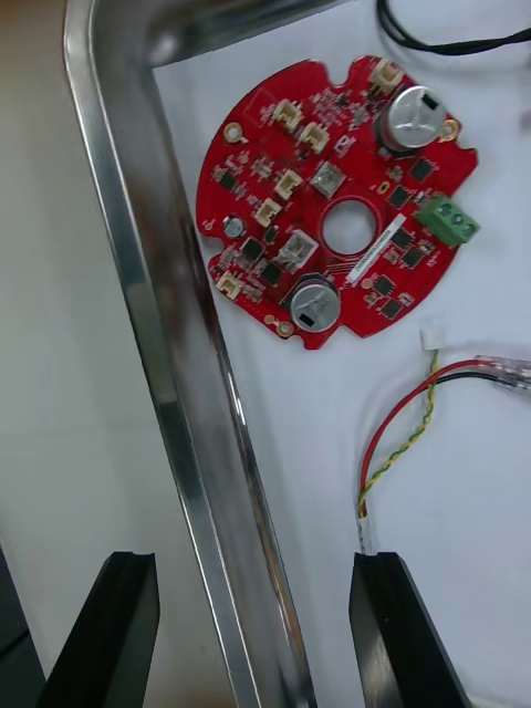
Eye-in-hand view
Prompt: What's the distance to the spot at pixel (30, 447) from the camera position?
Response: 20.8 cm.

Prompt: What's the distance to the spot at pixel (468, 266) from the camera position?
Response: 15.1 cm.

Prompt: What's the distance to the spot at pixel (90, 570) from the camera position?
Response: 22.0 cm.

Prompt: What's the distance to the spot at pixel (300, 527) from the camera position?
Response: 18.8 cm.

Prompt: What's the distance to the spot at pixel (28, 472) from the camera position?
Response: 21.2 cm.

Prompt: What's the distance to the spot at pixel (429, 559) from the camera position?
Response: 17.9 cm.

